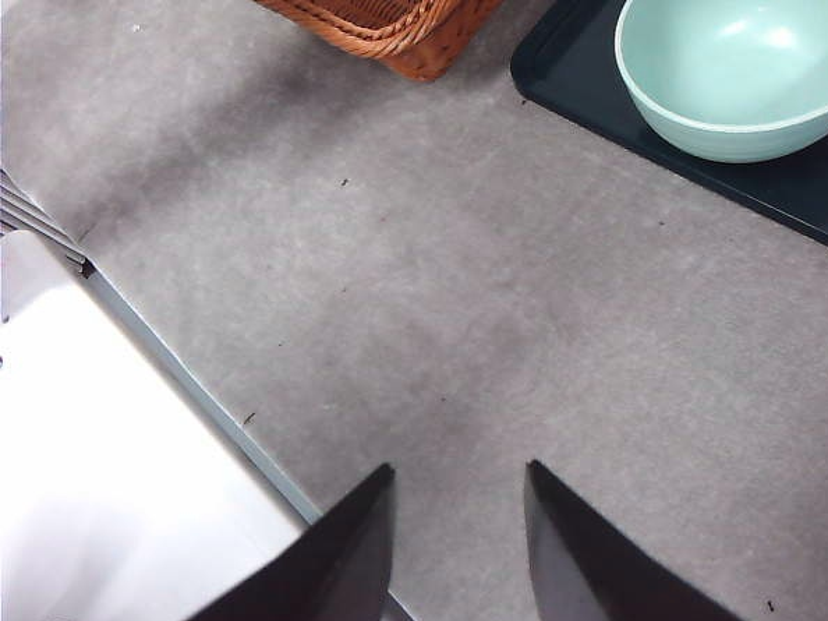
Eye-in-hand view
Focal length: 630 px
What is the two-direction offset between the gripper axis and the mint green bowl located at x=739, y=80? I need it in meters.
You'd move 0.149 m to the right and 0.076 m up.
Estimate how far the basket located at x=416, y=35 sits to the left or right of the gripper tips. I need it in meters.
I'd say 0.023 m to the left.
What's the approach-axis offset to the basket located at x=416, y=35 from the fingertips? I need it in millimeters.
About 272 mm, forward only.
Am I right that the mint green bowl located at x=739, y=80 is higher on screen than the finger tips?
Yes.
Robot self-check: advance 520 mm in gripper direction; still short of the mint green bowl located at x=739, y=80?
No.
